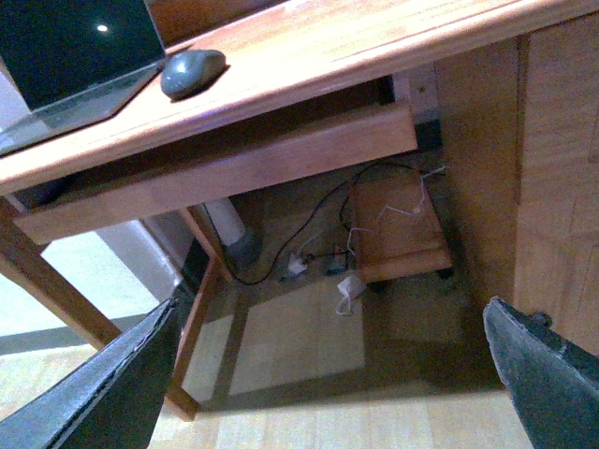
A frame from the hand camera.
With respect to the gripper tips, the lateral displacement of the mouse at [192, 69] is 12.5 centimetres left.
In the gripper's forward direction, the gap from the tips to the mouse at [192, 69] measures 35.6 centimetres.
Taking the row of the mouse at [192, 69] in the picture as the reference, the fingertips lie below it.
